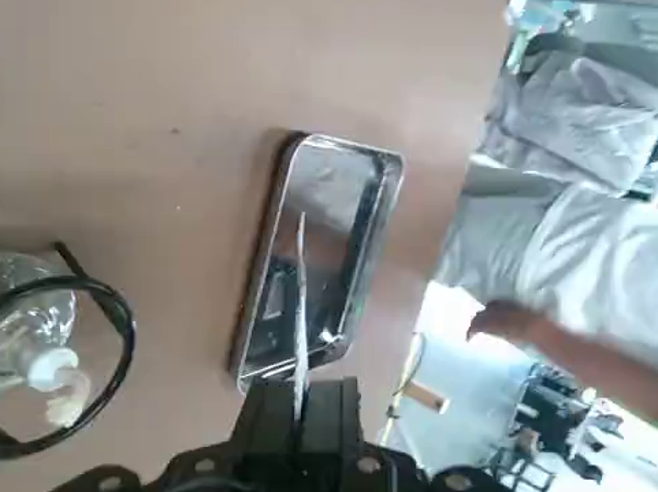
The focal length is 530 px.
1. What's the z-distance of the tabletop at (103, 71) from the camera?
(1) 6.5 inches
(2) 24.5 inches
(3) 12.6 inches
(3)
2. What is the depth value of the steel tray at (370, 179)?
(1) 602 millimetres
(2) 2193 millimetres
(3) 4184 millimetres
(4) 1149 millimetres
(1)
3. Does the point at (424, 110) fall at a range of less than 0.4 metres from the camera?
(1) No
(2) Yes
(1)
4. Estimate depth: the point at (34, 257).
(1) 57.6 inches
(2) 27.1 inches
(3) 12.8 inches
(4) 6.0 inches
(3)
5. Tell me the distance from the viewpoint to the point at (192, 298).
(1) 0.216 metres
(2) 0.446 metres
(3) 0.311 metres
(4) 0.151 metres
(2)
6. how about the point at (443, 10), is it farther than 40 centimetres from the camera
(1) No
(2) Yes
(2)
